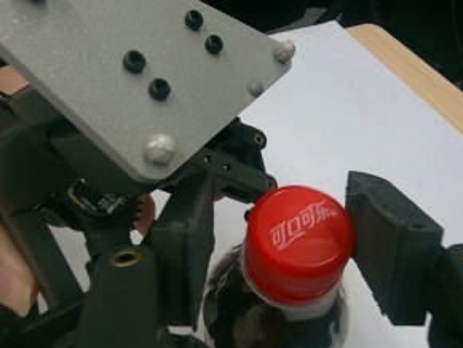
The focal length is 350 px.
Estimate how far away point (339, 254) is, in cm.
9.2
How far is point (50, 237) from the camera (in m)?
0.086
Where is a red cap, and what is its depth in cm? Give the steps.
Location: (299, 243)
Endpoints: (246, 235), (343, 268)
Span in pixels = √((343 − 246)² + (268 − 235)²) = 102 px
Real span ≈ 2.8 cm
Distance from the camera = focal length × real span / span in pixels = 350 × 2.8 / 102 = 9.6 cm
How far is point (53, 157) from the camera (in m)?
0.084
